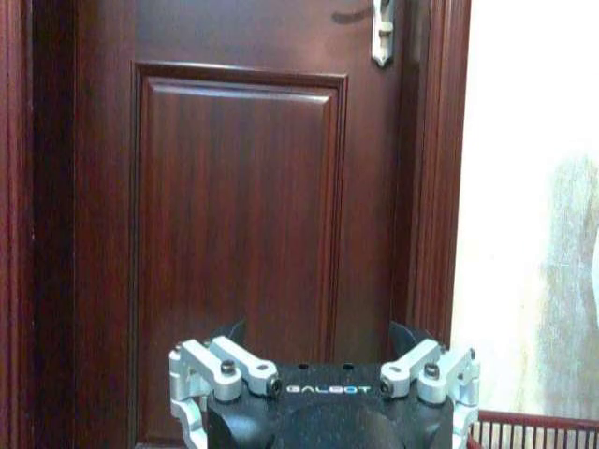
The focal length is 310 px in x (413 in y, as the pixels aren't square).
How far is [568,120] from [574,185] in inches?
3.52

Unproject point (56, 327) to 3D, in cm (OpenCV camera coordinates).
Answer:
(-50.1, 15.0, 60.8)

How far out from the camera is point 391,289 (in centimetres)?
64.0

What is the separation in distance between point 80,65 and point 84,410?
55.6 cm

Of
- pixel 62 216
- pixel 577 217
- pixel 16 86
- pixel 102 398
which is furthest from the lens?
pixel 102 398

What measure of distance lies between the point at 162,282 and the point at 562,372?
79.9 centimetres

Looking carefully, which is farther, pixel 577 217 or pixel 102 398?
pixel 102 398

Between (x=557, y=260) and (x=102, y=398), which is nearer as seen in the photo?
(x=557, y=260)

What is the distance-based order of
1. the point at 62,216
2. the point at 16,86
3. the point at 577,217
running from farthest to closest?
the point at 62,216
the point at 577,217
the point at 16,86

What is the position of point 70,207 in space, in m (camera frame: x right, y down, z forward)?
(-0.489, -0.033, 0.630)

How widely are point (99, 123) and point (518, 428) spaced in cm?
91.5

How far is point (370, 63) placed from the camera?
638 mm

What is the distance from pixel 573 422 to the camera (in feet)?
1.70

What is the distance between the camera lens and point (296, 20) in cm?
63.3

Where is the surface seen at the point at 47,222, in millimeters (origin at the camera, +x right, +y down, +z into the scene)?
(-491, -9, 575)

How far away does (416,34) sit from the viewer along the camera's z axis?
22.83 inches

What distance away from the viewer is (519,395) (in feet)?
1.85

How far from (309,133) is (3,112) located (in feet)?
1.76

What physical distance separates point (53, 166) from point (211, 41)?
35.8cm

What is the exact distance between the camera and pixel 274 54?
25.03 inches

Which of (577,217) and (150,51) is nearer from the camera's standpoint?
(577,217)

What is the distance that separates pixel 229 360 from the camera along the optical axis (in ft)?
0.46

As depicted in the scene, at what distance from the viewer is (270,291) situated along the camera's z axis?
663 millimetres
